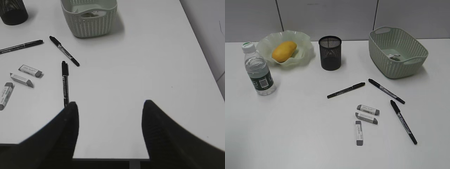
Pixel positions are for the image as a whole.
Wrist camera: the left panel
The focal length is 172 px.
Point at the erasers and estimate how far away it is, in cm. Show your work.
Pixel: (30, 70)
Edge pixels: (20, 67), (42, 75)
Size in the image = √((42 − 20)² + (75 − 67)²) = 23 px
Physical size ≈ 5.8 cm
Depth = focal length × physical size ÷ size in the image = 172 × 5.8 ÷ 23 = 43.4 cm
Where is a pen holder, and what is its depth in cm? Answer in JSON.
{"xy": [13, 12], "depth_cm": 51.8}
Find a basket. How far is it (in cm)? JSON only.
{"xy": [105, 21], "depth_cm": 47.5}
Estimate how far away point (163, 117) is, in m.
0.09
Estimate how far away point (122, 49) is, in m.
0.49
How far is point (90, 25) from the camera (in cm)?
47.2
